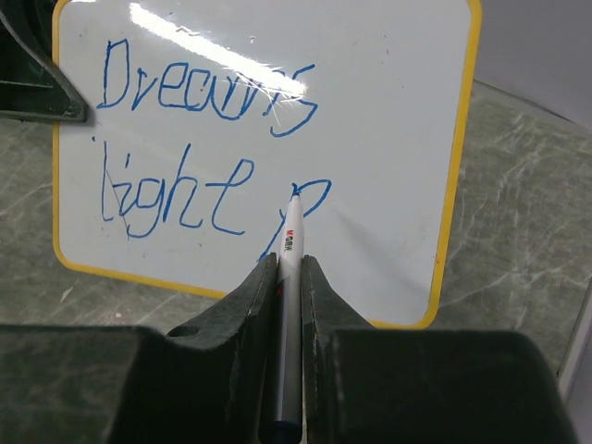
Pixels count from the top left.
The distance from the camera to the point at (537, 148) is 53.9 centimeters.
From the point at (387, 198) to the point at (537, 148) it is 44.0 centimeters.
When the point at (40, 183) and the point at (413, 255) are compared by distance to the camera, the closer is the point at (413, 255).
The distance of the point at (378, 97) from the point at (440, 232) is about 9.2 centimeters.
